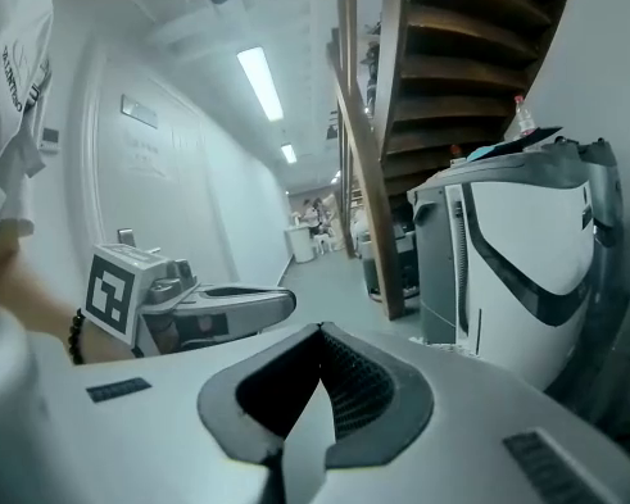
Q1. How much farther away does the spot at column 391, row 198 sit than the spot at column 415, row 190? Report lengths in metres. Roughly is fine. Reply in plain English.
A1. Roughly 1.0 m.

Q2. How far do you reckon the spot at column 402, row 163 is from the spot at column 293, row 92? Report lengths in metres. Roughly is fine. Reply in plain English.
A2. It comes to 1.7 m.

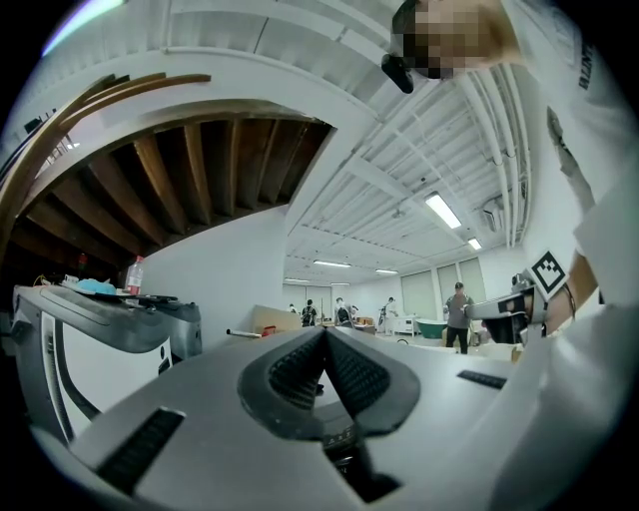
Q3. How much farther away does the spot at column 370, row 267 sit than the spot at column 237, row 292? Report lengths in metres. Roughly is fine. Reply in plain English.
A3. Roughly 3.4 m.

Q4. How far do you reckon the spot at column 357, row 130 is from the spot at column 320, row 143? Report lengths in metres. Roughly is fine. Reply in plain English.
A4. It comes to 0.4 m.

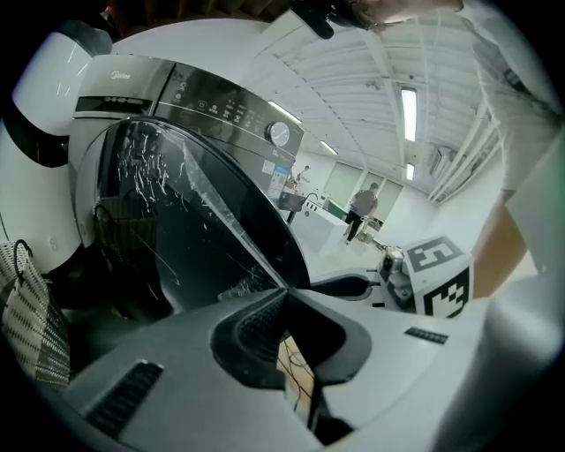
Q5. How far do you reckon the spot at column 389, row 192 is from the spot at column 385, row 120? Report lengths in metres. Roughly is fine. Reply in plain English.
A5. It comes to 3.1 m.

